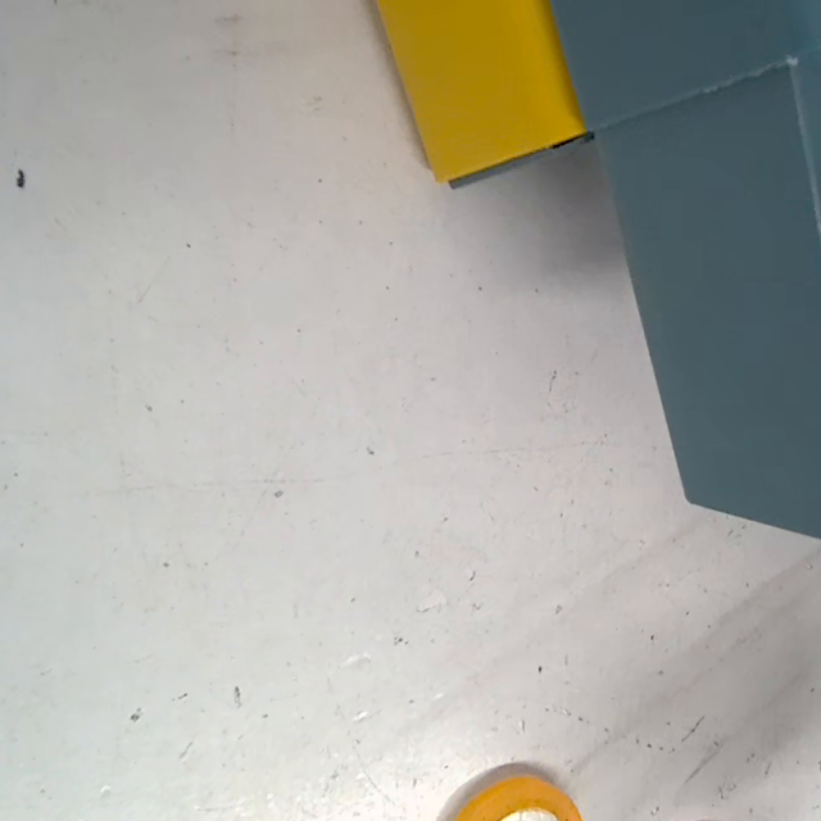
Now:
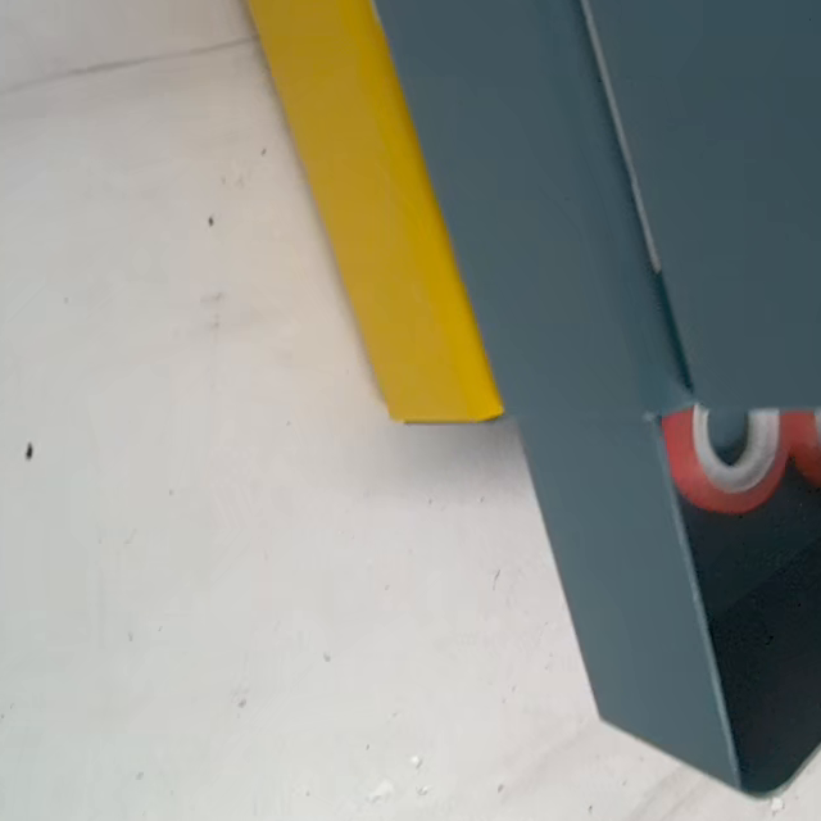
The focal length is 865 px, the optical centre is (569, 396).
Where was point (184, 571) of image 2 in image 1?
[207, 339]
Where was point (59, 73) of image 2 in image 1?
out of view
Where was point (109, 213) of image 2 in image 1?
out of view
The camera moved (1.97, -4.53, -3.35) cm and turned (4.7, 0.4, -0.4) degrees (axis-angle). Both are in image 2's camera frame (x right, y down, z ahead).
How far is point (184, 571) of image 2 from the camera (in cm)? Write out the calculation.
Match in image 1: (207, 339)
Lens distortion: small, but non-square pixels can throw off triangulation
Depth ~ 25.8 cm
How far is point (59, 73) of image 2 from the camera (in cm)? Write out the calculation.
Match in image 1: out of view, so can't triangulate
Depth ~ 24.0 cm
